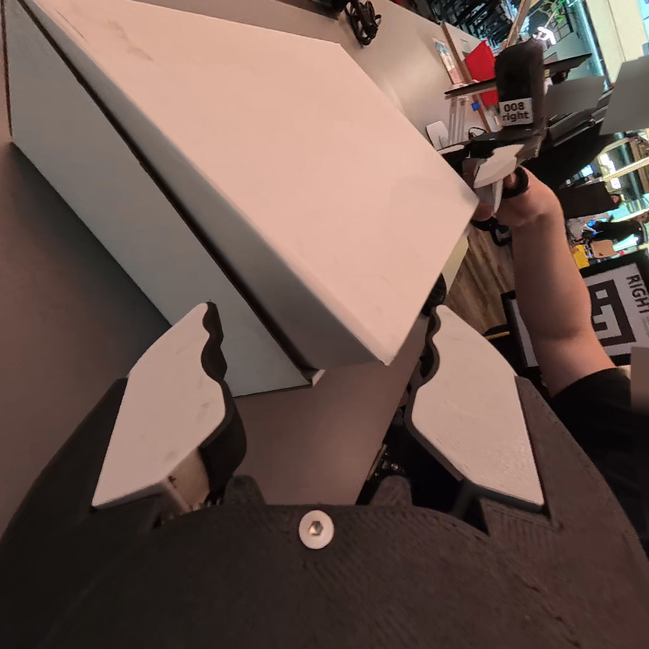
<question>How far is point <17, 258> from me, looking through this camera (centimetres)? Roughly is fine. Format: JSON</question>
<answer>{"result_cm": 18}</answer>
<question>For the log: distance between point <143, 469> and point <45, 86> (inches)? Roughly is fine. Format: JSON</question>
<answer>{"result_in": 8}</answer>
